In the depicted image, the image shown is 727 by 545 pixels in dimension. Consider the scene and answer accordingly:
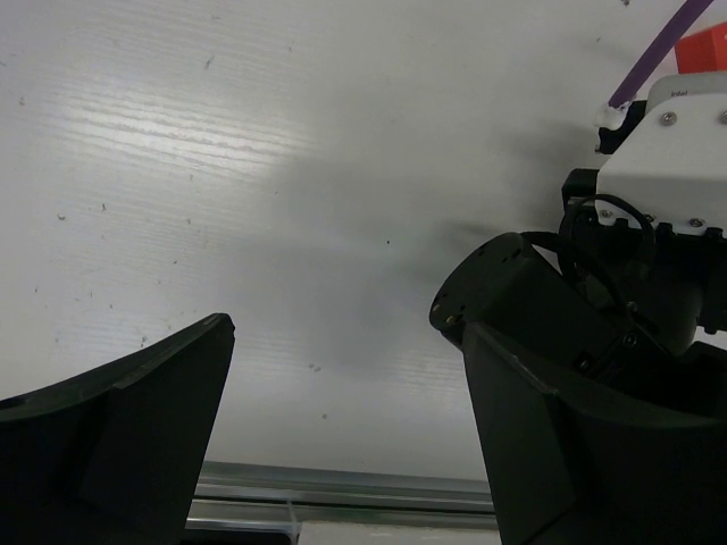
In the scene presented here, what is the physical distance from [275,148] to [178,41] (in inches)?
3.23

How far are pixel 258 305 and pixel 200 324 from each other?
0.176m

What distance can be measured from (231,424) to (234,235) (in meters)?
0.136

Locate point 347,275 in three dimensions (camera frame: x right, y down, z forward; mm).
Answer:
(-11, -1, 311)

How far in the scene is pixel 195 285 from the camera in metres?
0.295

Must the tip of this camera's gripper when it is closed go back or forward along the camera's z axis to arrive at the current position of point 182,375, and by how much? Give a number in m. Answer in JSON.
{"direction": "back", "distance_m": 0.040}

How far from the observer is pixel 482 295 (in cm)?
17.4

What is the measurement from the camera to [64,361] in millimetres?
291

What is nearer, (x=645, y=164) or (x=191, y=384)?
(x=191, y=384)

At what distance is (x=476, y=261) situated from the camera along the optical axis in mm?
200

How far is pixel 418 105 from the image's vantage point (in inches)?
11.59

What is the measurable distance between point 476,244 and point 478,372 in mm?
205

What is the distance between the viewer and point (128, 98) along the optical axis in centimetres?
26.6

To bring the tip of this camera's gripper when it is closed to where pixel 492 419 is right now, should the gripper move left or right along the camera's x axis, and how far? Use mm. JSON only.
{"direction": "right", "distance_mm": 39}

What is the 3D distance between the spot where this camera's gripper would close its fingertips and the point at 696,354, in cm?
14.2

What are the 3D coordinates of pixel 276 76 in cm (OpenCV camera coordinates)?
(-5.4, -12.5, 27.7)

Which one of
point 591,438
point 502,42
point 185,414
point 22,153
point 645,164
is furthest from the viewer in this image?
point 502,42

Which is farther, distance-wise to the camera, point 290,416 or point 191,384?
point 290,416

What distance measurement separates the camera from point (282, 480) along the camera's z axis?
0.338 meters

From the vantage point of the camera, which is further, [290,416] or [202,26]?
[290,416]

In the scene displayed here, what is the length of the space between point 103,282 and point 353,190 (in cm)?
17.3

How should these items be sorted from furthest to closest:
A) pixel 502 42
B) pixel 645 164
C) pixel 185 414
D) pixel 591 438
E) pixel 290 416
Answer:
pixel 290 416 > pixel 502 42 > pixel 645 164 > pixel 185 414 > pixel 591 438

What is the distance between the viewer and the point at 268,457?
1.085ft

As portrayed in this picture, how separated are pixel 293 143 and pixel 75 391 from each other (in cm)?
23.2

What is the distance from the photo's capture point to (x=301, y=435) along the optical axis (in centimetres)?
33.1

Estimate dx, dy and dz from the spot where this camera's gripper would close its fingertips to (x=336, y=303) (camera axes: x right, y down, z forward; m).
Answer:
(-0.013, 0.002, 0.165)

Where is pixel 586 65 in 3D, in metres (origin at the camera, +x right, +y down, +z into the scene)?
(0.155, -0.147, 0.307)
